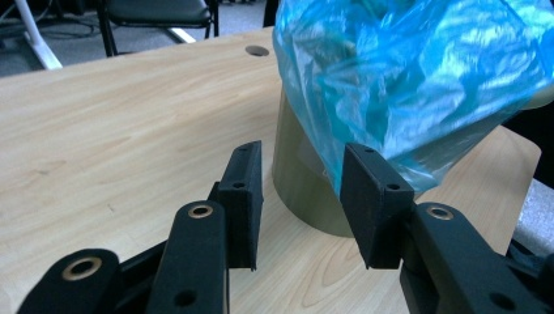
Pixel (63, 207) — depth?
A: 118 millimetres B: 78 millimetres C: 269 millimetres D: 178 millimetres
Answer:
C
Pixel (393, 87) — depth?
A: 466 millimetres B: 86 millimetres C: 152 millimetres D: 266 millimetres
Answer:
C
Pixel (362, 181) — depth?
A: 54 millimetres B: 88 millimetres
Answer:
B
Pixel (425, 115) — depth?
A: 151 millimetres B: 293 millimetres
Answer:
A
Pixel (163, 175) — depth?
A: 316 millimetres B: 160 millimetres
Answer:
A
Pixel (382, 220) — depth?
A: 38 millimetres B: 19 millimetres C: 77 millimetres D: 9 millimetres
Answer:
C
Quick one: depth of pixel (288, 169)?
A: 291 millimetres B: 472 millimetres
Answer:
A
